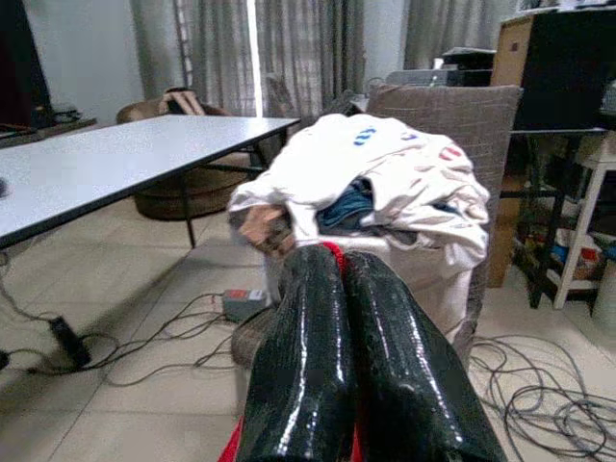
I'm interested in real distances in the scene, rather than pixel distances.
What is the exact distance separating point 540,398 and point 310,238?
953mm

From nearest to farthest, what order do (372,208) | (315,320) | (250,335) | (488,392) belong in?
(315,320), (372,208), (250,335), (488,392)

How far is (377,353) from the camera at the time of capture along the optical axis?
62 mm

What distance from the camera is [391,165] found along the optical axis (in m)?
0.59

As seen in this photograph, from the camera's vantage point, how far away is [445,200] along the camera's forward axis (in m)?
0.58

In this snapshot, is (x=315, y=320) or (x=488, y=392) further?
(x=488, y=392)

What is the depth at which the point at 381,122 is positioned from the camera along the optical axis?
69.1 cm

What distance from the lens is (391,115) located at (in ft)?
2.99

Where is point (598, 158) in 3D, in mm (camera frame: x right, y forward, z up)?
(913, 1215, 204)

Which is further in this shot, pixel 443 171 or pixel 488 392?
pixel 488 392

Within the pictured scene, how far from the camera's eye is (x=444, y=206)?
1.898 ft

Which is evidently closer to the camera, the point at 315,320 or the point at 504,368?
the point at 315,320

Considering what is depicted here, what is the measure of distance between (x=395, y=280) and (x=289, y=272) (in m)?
0.02

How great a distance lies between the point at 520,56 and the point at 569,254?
68.8 centimetres

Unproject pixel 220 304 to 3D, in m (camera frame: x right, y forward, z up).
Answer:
(-0.317, 1.447, -0.299)

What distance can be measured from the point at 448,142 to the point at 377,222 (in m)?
0.23

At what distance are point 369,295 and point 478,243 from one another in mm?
510

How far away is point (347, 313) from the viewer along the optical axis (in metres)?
0.08

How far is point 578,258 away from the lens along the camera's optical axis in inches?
53.91

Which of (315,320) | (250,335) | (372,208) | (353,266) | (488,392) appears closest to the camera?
(315,320)

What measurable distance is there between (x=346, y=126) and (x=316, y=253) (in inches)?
25.35

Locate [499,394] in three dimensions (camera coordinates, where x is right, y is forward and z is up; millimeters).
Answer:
(535, 1076, -473)

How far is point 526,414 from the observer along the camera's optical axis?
1.02m
